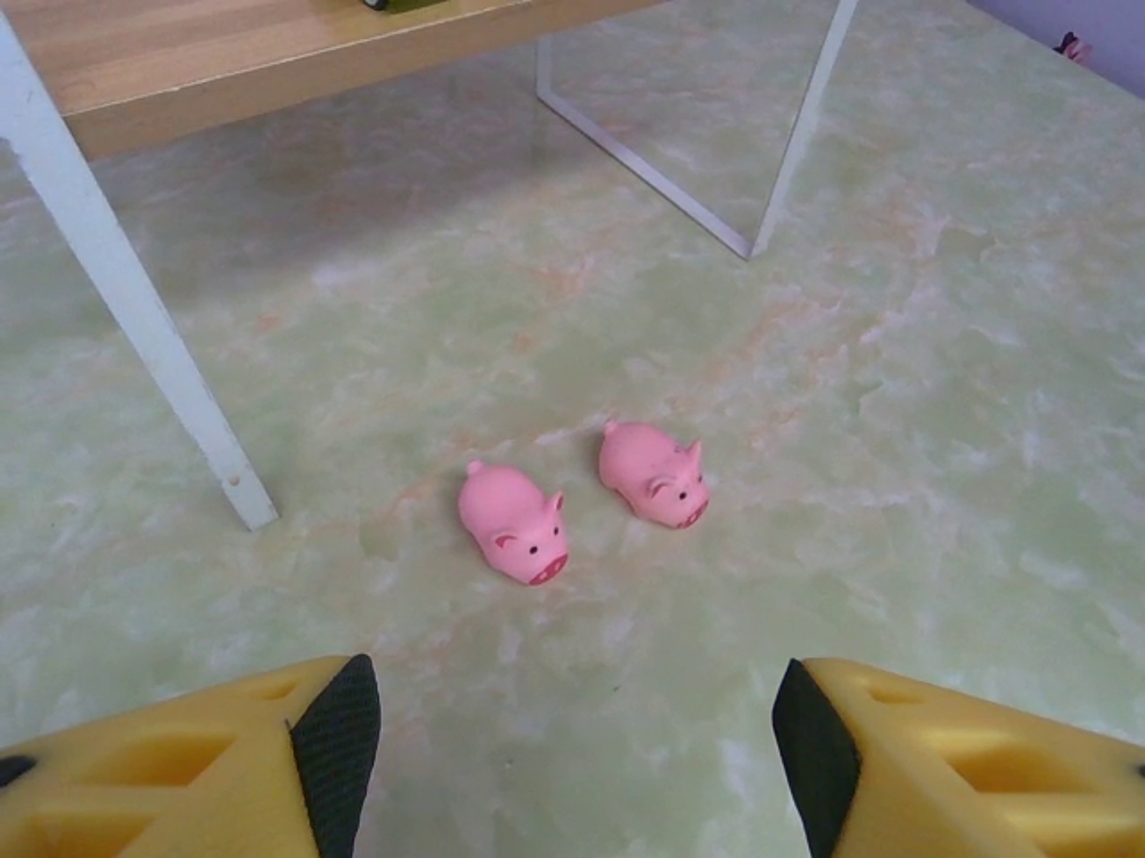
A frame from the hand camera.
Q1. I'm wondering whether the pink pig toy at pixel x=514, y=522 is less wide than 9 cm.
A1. yes

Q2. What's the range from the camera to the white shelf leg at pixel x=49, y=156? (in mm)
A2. ~145 mm

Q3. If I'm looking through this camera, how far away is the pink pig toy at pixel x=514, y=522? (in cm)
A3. ~25 cm

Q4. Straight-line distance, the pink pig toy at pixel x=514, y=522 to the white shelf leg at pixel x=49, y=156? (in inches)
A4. ~6 in

